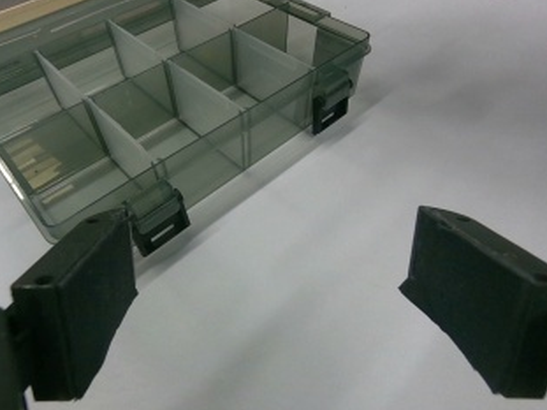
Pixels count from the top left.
Which is closest to the camera between the spot at pixel (120, 43) and the spot at pixel (407, 329)?
The spot at pixel (407, 329).
What's the additional depth of the spot at pixel (217, 153) compared with the spot at pixel (437, 296)? Measure in meters.
0.094 meters.
How far is the spot at pixel (76, 136) away from the spot at pixel (407, 329)? Measure in meters.
0.180 meters.
